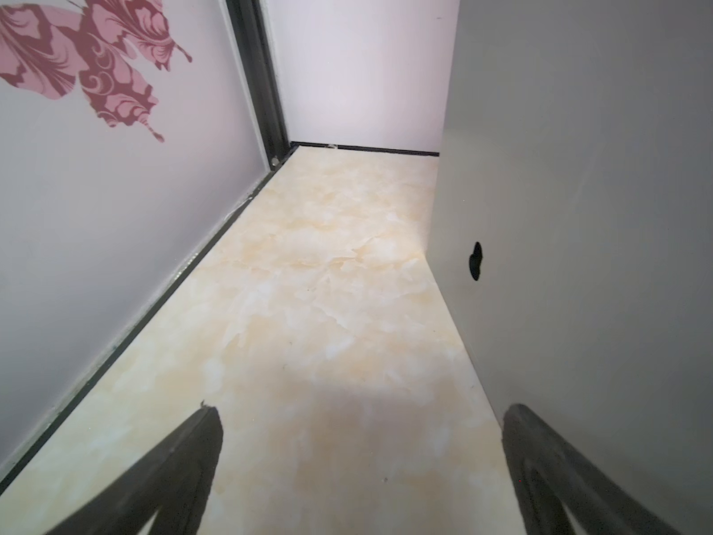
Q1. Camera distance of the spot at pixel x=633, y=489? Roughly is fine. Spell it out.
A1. Ninety-five millimetres.

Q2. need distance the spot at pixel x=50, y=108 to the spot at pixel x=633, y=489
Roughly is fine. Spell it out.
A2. Three hundred seventy-six millimetres.

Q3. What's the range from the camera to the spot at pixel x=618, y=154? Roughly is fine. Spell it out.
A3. Eighty-one millimetres.

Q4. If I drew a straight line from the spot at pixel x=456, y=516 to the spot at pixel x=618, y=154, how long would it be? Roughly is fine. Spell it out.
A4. One hundred sixty-three millimetres.

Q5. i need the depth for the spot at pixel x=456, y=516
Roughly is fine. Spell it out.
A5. One hundred fifty-three millimetres.

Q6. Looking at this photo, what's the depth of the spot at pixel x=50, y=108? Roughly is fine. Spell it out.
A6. Two hundred sixteen millimetres.

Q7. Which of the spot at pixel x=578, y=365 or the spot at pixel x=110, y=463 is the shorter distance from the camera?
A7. The spot at pixel x=578, y=365.

